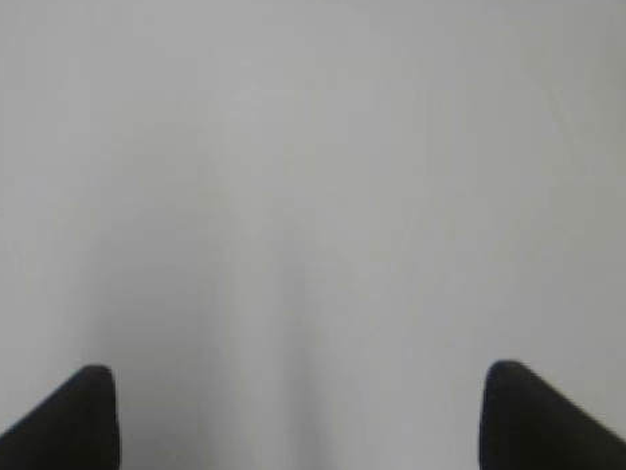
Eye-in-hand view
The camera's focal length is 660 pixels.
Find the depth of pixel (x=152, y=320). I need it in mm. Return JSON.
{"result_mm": 346}
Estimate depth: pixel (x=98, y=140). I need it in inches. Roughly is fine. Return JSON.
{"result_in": 16}
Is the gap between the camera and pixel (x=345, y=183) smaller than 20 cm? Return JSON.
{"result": false}
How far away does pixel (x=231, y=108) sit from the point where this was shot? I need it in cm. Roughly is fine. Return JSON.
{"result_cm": 42}
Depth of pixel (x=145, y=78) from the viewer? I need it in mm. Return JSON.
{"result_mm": 432}
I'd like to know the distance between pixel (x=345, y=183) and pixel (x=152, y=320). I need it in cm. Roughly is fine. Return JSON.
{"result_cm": 14}
